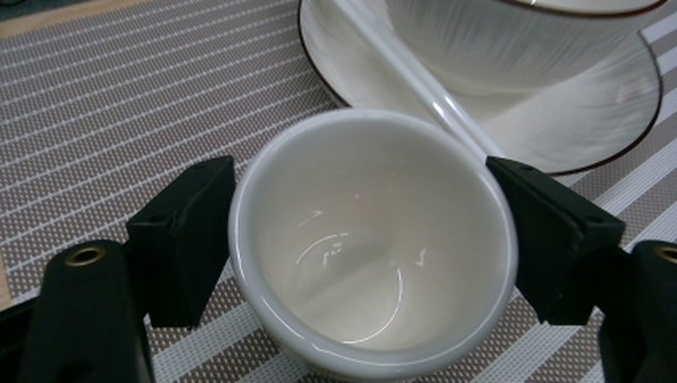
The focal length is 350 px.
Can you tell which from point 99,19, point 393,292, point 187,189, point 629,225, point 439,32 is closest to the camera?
point 187,189

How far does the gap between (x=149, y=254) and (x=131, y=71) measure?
157 mm

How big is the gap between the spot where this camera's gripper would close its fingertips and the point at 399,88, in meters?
0.074

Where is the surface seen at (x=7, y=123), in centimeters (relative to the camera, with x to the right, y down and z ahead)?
(-15.7, -3.2, 16.3)

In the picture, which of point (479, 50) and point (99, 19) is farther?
point (99, 19)

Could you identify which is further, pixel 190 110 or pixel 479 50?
pixel 190 110

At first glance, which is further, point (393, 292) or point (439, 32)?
point (439, 32)

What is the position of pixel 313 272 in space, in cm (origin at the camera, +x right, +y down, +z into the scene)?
(-0.8, 2.7, 11.7)

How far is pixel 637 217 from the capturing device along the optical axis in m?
0.165

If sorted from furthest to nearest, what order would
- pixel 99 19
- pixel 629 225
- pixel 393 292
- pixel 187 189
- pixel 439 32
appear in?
pixel 99 19, pixel 629 225, pixel 439 32, pixel 393 292, pixel 187 189

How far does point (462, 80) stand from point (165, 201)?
5.22 inches

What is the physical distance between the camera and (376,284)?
0.116m

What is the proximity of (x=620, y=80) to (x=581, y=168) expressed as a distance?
3.10 inches

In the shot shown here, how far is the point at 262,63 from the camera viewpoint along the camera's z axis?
0.196 metres

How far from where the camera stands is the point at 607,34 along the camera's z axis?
0.120 metres

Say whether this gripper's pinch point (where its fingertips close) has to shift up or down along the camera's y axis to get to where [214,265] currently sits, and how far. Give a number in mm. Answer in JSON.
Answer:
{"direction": "down", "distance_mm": 23}

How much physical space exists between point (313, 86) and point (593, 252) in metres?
0.153

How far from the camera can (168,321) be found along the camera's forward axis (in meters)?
0.077

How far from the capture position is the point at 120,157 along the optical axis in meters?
0.159

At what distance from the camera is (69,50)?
189 millimetres

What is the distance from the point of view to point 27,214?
0.142m

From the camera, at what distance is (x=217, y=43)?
201 mm

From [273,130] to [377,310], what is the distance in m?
0.103

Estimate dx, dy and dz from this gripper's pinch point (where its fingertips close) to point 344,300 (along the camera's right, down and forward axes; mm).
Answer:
(-3, 40, 6)

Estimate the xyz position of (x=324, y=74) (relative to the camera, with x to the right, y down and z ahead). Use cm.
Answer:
(-0.6, -5.5, 16.1)

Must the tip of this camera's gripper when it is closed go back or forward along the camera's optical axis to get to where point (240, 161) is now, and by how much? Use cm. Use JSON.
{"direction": "forward", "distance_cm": 5.5}
